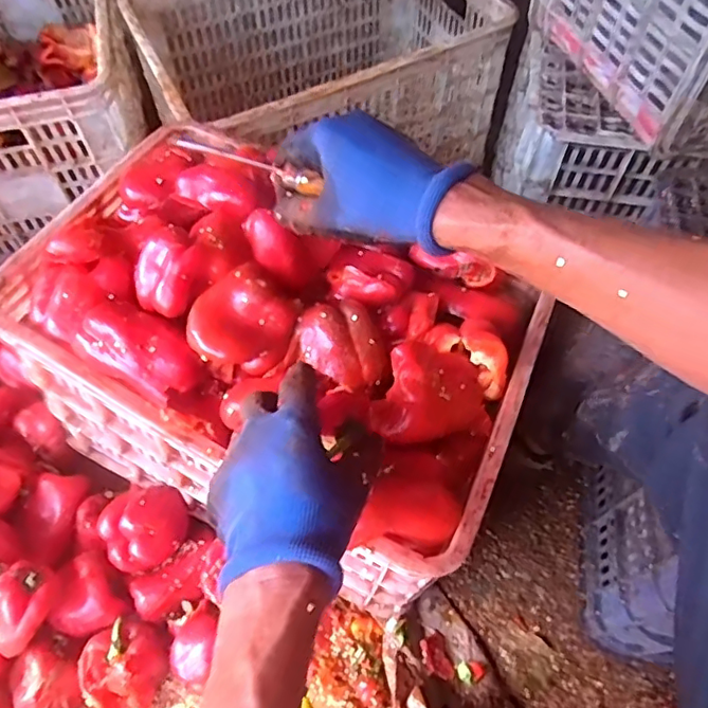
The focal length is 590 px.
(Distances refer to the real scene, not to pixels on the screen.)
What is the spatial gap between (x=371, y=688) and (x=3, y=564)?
43.8 centimetres

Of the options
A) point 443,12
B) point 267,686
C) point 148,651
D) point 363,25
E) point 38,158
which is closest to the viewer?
point 267,686

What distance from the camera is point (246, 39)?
1.106 metres

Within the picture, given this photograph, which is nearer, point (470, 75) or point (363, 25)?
point (470, 75)

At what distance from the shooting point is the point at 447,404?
0.526 meters

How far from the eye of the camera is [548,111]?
0.778 metres

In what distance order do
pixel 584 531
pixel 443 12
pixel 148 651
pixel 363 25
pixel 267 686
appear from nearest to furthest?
pixel 267 686
pixel 148 651
pixel 584 531
pixel 443 12
pixel 363 25

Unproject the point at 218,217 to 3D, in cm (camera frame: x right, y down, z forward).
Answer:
(-13.4, -13.5, 59.5)

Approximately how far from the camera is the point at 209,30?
107.3 cm

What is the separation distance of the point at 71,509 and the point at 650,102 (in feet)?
2.778

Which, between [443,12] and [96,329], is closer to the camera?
[96,329]

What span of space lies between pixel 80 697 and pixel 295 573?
1.641ft

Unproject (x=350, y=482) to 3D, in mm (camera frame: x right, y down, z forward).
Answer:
(-2, 84, 389)

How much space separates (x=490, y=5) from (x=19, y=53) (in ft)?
2.988

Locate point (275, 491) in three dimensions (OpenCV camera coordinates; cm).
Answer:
(-4.7, 8.3, 35.8)

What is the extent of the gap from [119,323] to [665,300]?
425 mm

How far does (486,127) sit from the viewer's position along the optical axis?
1.045 meters

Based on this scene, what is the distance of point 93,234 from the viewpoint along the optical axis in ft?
1.821

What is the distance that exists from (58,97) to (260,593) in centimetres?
82.1

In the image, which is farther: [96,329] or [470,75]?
[470,75]

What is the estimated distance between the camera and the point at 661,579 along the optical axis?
562 mm

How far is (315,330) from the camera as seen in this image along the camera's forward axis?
539 millimetres

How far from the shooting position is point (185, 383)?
52.9cm
